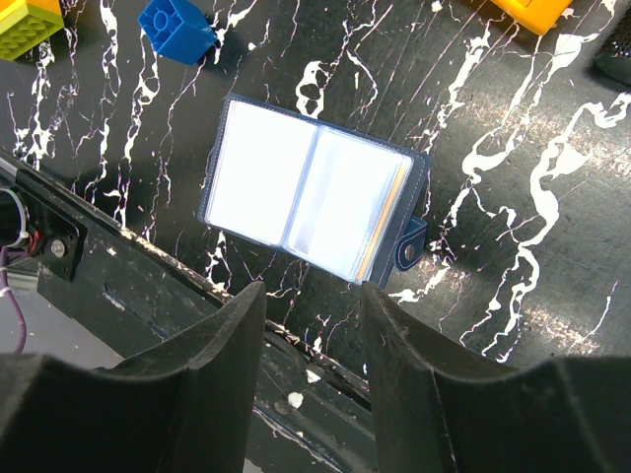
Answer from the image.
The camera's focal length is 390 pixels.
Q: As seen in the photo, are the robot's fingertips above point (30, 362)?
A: yes
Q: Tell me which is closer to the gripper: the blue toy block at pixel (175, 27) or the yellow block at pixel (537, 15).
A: yellow block
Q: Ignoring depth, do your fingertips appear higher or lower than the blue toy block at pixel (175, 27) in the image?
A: lower
